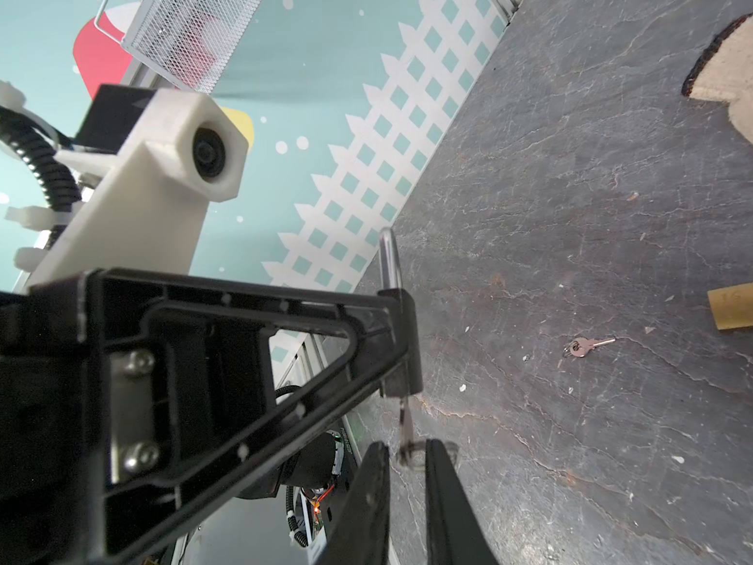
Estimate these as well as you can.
Query: To tow the small brass padlock located at (740, 304) farther from the small key located at (578, 348), which way should the robot drag it, left or right?
1: right
2: left
Result: 1: right
Query: Does nudging the small brass padlock located at (740, 304) toward the left edge of the picture mean closing in on the small key located at (578, 348) sideways?
1: no
2: yes
Result: 2: yes
